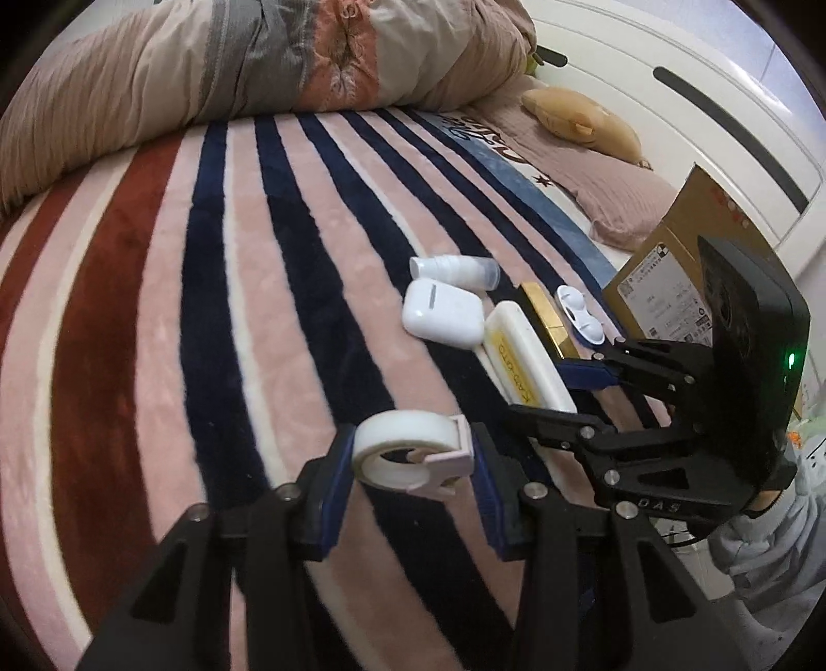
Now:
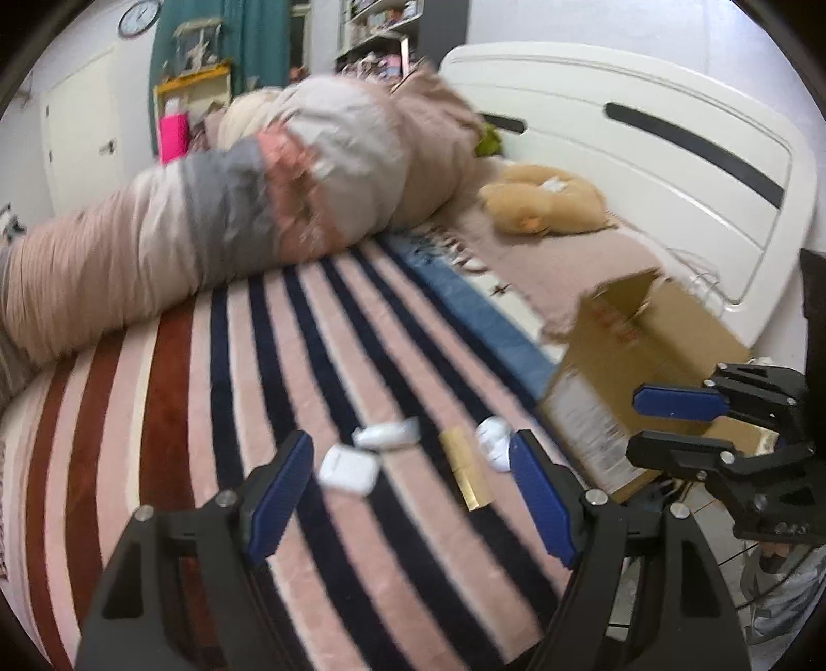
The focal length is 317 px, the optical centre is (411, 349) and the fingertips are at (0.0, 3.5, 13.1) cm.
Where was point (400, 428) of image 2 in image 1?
[480, 262]
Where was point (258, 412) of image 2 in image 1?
[260, 228]
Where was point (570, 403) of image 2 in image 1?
[651, 288]
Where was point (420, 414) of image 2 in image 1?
[494, 260]
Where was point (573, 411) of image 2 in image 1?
[654, 296]
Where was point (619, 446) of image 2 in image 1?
[707, 338]
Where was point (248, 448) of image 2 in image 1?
[239, 267]
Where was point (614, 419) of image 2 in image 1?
[703, 309]
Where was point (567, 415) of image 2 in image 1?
[646, 300]
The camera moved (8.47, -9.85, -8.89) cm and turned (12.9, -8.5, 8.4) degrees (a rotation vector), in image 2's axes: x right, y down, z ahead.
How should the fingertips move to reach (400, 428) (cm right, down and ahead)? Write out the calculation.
Match in image 1: (480, 262)
Lens distortion: small
With the camera's turn undone = (480, 262) rotated by (-12.9, 8.5, -8.4) degrees = (519, 321)
Shift in x = 519 - 400 = 119 px
Pixels from centre = 519 - 411 = 108 px
Depth = (focal length * move right - pixels from centre * move ahead) / shift = (317 * 8.47 - 108 * (-8.89)) / 119 = (2684.99 - (-960.12)) / 119 = 3645.11 / 119 = 30.6 cm
Right of the camera = (x - centre x) * depth / focal length = (400 - 411) * 30.6 / 317 = -1.1 cm
Down from the camera = (y - centre y) * depth / focal length = (428 - 349) * 30.6 / 317 = 7.6 cm
Offset = (right, down, depth) - fingertips = (-1.1, 7.6, 30.6) - (0.0, 3.5, 13.1) = (-1.1, 4.1, 17.5) cm
Would closing now pinch that exact spot? no
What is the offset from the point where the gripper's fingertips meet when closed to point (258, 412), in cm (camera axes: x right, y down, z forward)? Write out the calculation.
Match in image 1: (260, 228)
Lens distortion: too large to triangulate
Depth: about 32.7 cm
Right of the camera: about -17.5 cm
Down from the camera: about 7.1 cm
Offset = (right, down, depth) - fingertips = (-17.5, 7.1, 32.7) - (0.0, 3.5, 13.1) = (-17.5, 3.6, 19.6) cm
Would closing now pinch that exact spot? no
